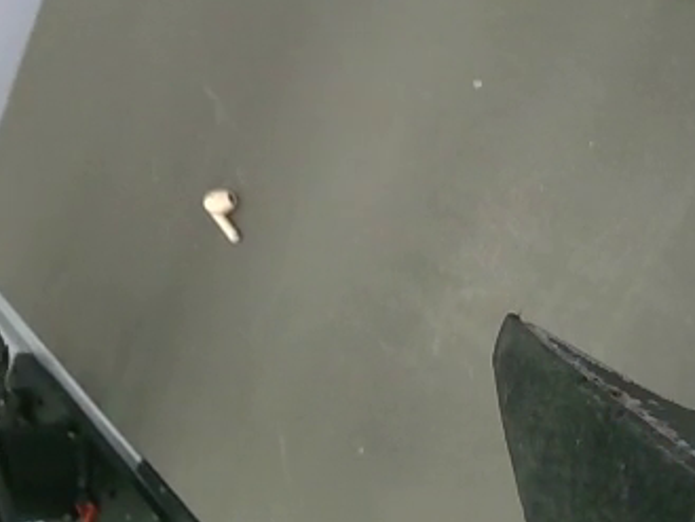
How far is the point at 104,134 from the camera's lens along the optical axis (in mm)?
565

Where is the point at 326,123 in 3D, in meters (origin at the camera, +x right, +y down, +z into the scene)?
(-0.012, -0.074, 0.444)

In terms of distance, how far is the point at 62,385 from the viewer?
56.8 cm

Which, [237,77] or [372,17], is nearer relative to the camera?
[372,17]

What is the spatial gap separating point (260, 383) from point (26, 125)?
31.9cm

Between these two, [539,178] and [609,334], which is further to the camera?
[539,178]

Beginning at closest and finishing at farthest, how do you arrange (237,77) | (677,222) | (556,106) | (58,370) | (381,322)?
(677,222) < (556,106) < (381,322) < (237,77) < (58,370)

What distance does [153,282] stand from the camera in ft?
1.705

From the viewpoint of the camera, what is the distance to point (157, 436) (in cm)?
50.6

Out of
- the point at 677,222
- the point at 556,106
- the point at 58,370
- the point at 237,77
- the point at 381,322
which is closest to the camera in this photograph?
the point at 677,222

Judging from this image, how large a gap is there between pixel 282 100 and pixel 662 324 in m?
0.237

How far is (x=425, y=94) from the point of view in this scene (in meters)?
0.408

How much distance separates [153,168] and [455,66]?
223 mm

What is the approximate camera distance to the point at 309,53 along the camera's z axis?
45.5cm

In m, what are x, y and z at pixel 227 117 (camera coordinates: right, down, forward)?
(-0.073, -0.086, 0.491)

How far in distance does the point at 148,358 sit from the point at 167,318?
31mm

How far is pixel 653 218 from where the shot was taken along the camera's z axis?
1.111ft

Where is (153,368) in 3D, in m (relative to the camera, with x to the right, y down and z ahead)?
(-0.122, 0.067, 0.512)

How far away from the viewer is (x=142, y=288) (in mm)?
526

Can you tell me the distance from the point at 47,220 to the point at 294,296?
0.830 feet

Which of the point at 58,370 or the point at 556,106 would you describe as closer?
the point at 556,106

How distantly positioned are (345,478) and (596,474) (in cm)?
32.1

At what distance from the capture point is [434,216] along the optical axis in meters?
0.399
